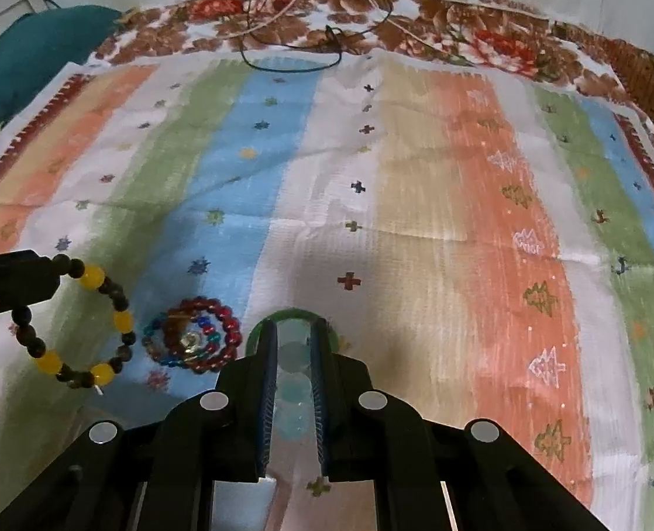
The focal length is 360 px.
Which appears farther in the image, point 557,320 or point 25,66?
point 25,66

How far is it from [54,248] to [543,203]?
0.581 m

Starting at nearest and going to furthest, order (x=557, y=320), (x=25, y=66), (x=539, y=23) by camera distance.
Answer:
(x=557, y=320) → (x=25, y=66) → (x=539, y=23)

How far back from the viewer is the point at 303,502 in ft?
0.690

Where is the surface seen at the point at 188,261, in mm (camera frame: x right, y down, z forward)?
(-133, -3, 329)

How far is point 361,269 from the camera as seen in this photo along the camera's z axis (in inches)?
12.52

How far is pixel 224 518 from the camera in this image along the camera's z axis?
0.197 meters

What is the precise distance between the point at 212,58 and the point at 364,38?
0.986 ft

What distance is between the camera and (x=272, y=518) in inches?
7.92

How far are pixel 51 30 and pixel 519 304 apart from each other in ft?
3.596

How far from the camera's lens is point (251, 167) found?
402mm

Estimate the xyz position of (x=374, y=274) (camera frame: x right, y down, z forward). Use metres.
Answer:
(0.041, 0.008, 0.315)

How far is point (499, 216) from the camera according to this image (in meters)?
0.357

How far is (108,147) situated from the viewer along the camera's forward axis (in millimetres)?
439

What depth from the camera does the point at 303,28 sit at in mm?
637

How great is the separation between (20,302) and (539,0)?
107.3cm

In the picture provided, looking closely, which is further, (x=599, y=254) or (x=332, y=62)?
(x=332, y=62)

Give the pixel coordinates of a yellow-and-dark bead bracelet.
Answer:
(89, 327)
